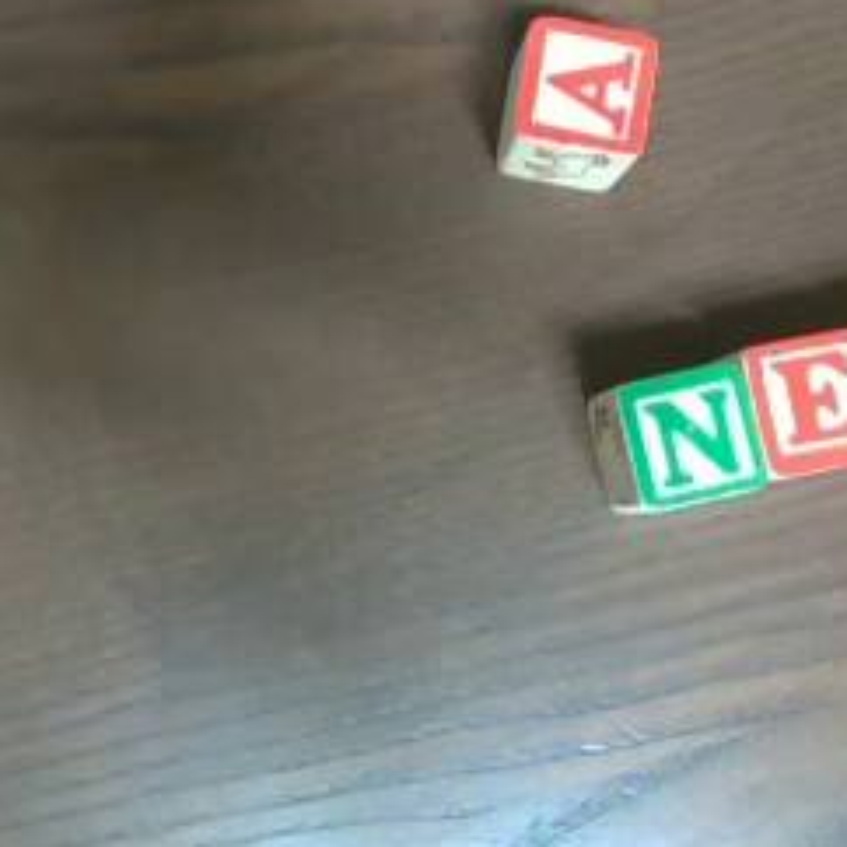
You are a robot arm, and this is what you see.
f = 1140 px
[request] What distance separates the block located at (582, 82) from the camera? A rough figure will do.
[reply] 26 cm from the camera.
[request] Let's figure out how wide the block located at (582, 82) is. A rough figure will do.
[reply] Close to 3 cm.
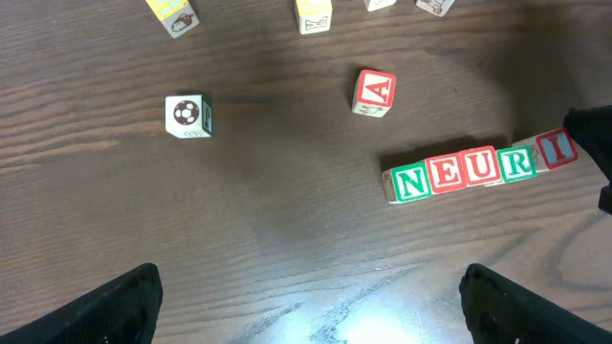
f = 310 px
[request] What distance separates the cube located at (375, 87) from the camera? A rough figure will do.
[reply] 26 cm from the camera.
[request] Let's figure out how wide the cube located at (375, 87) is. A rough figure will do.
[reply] Close to 3 cm.
